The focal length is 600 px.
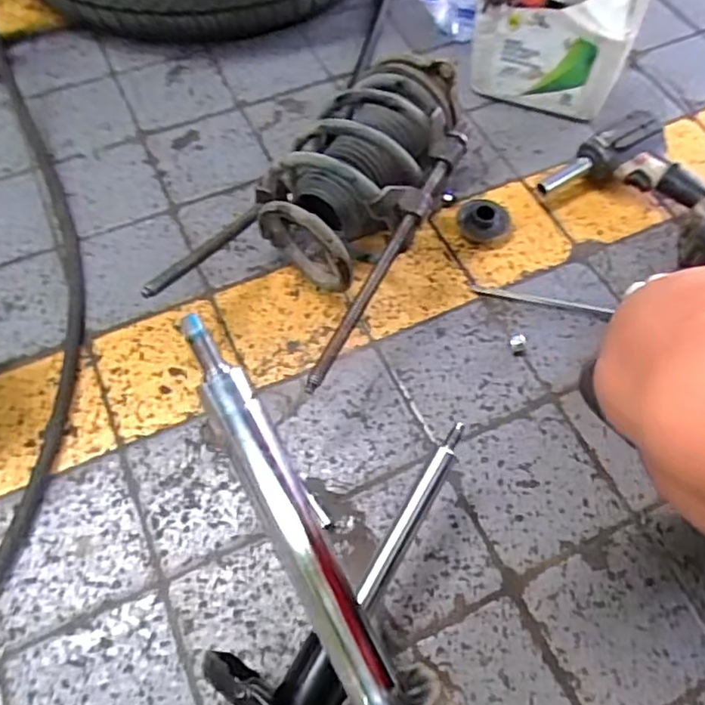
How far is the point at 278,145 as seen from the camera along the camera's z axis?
35.13 inches

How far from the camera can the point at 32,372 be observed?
716mm

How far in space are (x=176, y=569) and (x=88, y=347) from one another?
29.8 centimetres

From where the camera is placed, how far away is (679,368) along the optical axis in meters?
0.26

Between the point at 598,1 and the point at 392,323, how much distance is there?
48.1cm

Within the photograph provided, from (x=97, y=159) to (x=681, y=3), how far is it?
3.277 ft

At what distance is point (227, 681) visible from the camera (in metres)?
0.41

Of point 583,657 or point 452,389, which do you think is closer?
point 583,657

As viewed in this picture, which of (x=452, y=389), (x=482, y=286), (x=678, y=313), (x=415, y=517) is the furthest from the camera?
(x=482, y=286)

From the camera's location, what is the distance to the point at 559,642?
0.55 m

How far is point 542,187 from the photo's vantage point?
79.1cm

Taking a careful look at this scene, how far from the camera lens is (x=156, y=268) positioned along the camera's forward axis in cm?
79.8

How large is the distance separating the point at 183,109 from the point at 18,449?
23.04 inches

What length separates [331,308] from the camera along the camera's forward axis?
2.450ft

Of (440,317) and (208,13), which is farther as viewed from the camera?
(208,13)

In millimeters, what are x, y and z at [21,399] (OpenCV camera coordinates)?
(-381, 55, 697)

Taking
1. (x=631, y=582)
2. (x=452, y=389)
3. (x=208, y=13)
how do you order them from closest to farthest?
(x=631, y=582) → (x=452, y=389) → (x=208, y=13)

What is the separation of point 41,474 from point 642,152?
82.6 centimetres

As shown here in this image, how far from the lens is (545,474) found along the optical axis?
630mm

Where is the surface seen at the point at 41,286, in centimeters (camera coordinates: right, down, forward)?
(-39.9, -8.4, 78.3)

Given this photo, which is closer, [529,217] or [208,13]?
[529,217]

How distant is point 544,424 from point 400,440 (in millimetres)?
163

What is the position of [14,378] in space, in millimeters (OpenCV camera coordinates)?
(-396, 31, 712)
